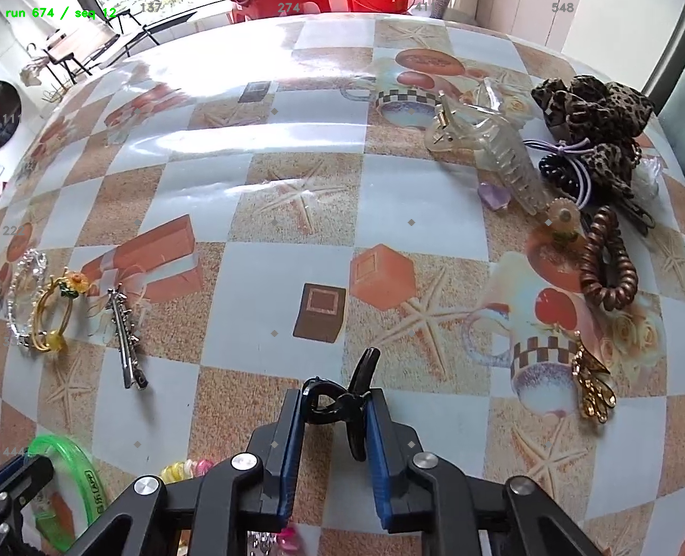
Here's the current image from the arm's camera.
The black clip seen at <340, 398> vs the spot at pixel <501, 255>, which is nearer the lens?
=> the black clip seen at <340, 398>
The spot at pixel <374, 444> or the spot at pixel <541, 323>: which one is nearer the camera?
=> the spot at pixel <374, 444>
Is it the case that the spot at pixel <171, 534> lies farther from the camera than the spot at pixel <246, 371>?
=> nope
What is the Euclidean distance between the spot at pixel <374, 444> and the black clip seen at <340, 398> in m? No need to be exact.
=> about 0.03 meters
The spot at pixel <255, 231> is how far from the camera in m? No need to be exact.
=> about 0.16 meters
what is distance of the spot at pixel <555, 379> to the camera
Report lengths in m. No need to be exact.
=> about 0.12 meters
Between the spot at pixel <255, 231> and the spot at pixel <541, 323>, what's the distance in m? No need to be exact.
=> about 0.15 meters
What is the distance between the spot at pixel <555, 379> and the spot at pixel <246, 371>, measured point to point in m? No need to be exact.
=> about 0.15 meters
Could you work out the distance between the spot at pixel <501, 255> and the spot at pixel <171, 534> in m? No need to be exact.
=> about 0.17 meters
